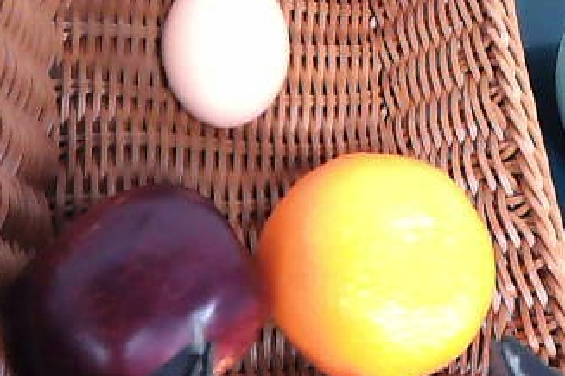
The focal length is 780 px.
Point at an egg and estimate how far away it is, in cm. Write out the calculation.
Location: (223, 38)
Opposite edges: (163, 48), (287, 48)
Span in the image = 287 - 163 = 124 px
Actual span ≈ 4.3 cm
Depth = focal length × actual span / span in the image = 780 × 4.3 / 124 = 27.0 cm
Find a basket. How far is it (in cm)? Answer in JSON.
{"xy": [54, 114], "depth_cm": 26.9}
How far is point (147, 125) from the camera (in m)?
0.28
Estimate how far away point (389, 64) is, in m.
0.33
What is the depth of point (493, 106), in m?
0.29
